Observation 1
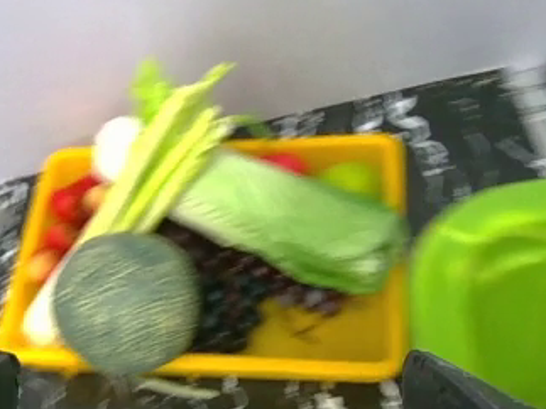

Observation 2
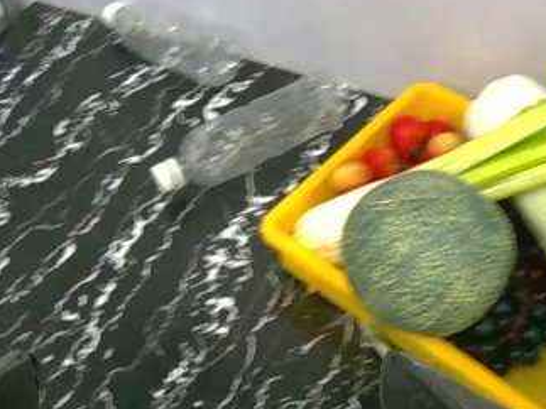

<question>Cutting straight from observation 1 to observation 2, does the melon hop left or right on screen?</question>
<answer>right</answer>
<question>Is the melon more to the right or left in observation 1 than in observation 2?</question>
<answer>left</answer>
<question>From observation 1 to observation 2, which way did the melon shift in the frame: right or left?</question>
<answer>right</answer>
